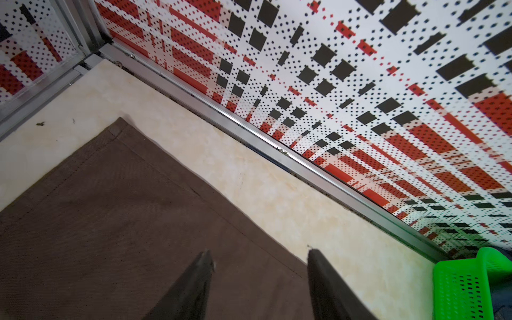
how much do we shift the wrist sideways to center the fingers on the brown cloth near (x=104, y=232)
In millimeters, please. 188 mm left
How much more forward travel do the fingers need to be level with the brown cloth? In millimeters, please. 94 mm
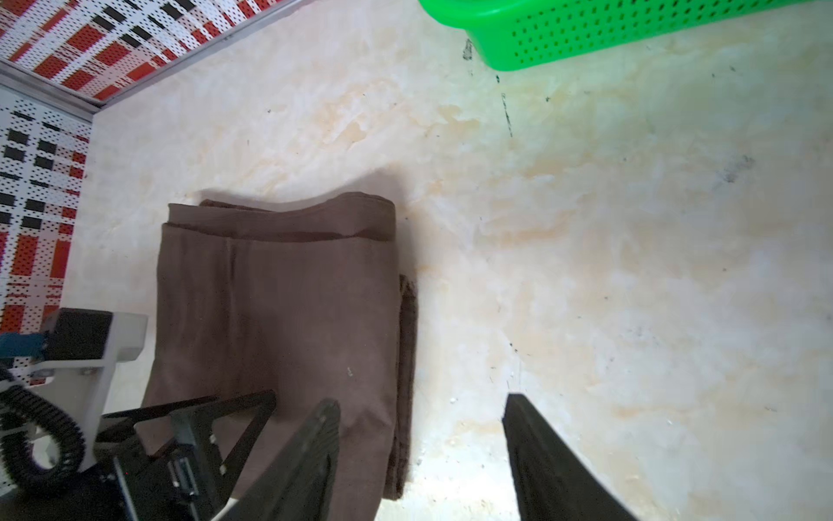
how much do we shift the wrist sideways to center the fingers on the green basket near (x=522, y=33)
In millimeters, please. 74 mm right
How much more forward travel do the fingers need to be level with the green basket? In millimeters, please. 198 mm
